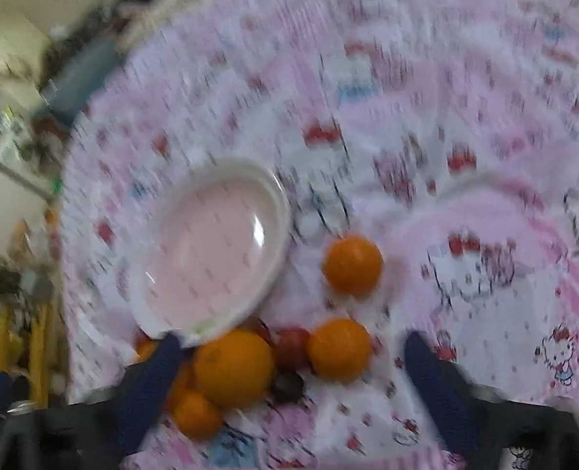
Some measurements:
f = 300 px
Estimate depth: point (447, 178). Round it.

around 0.23 metres

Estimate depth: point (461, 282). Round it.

around 0.18 metres

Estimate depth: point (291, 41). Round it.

around 0.40 metres

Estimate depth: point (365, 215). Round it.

around 0.24 metres

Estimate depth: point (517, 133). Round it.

around 0.19 metres

